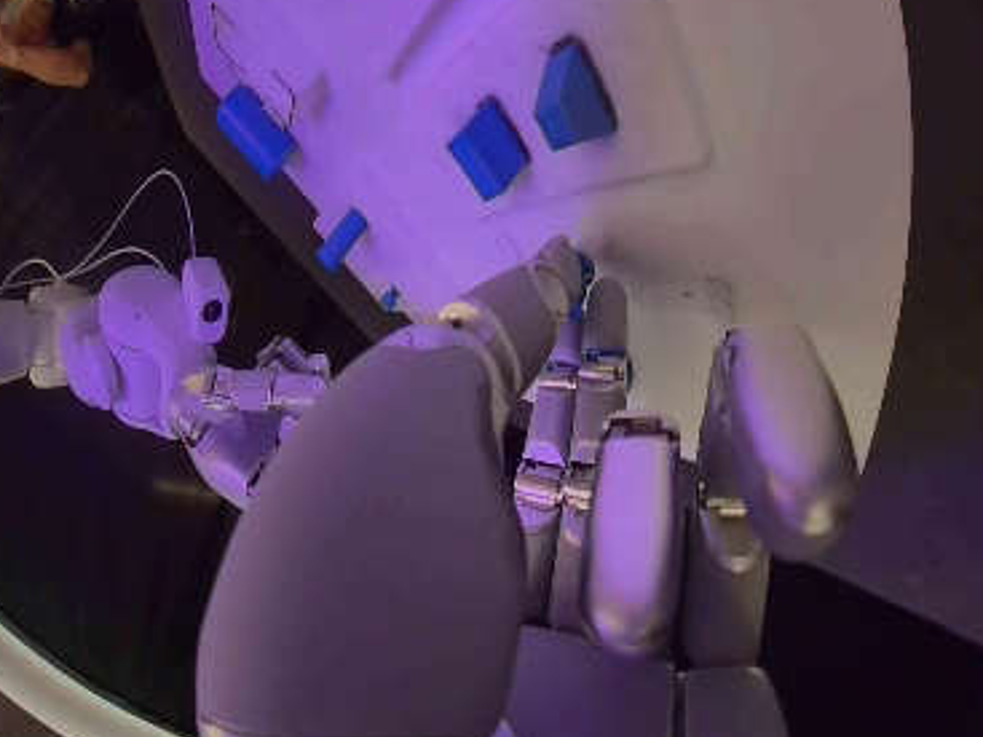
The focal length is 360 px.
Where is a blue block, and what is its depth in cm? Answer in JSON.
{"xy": [488, 148], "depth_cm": 10.2}
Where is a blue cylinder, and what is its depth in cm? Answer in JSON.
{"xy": [352, 229], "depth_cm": 21.8}
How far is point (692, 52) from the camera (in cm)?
6.0
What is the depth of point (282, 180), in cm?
32.2
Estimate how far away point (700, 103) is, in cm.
6.8
